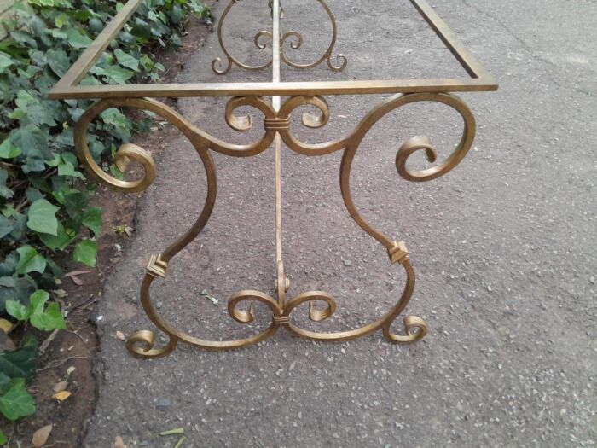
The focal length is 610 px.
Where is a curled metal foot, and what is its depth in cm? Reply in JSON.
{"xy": [147, 345], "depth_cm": 137.2}
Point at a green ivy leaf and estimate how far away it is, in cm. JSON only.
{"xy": [37, 312], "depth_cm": 128.7}
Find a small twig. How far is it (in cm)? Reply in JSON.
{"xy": [61, 362], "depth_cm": 138.9}
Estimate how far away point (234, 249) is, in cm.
168.9
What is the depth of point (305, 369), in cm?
140.3
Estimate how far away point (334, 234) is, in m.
1.74
